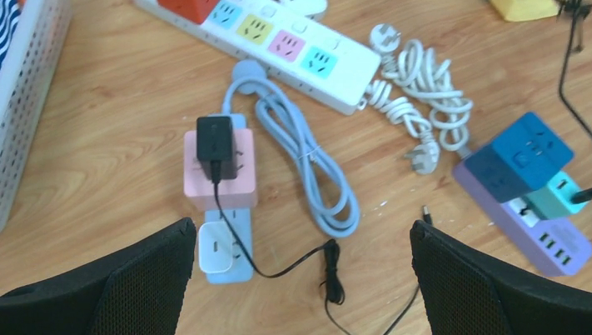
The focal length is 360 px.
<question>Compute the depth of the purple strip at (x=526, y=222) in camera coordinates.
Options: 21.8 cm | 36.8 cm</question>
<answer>36.8 cm</answer>
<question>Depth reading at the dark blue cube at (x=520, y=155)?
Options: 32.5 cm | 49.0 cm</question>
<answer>32.5 cm</answer>
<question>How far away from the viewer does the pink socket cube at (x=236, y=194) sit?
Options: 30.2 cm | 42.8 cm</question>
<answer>30.2 cm</answer>
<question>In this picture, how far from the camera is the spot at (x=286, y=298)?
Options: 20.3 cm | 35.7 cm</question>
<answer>35.7 cm</answer>
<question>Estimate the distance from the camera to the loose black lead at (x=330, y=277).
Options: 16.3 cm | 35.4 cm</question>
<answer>35.4 cm</answer>
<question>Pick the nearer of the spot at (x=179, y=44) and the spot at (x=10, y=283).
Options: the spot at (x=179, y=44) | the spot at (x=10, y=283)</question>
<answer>the spot at (x=10, y=283)</answer>
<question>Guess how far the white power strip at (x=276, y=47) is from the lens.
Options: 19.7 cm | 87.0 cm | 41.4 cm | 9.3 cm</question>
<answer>41.4 cm</answer>
